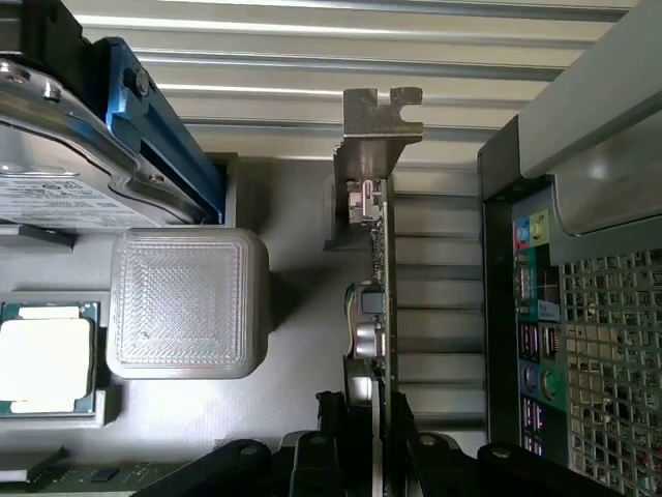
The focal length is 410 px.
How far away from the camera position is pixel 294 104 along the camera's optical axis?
235 millimetres

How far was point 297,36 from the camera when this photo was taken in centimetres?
24.0

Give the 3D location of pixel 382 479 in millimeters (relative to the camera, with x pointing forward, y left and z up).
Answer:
(118, -15, -66)

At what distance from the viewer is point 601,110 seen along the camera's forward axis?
126 millimetres

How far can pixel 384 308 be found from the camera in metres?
0.13

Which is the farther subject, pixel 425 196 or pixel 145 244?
pixel 425 196

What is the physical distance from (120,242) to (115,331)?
0.02 meters

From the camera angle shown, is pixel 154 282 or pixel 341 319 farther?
pixel 341 319

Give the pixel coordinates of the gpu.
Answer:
(370, 270)

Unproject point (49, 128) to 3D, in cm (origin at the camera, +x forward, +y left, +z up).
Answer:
(8.6, 6.0, 2.7)

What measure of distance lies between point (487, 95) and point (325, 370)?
0.599 feet

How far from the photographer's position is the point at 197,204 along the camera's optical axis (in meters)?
0.17

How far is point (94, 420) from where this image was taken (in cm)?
19.3

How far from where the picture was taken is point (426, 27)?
9.59 inches

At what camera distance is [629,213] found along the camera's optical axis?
13.3 centimetres

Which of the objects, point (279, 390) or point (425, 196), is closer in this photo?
point (279, 390)

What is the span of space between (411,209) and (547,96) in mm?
90

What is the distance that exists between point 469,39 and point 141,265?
24.4 cm
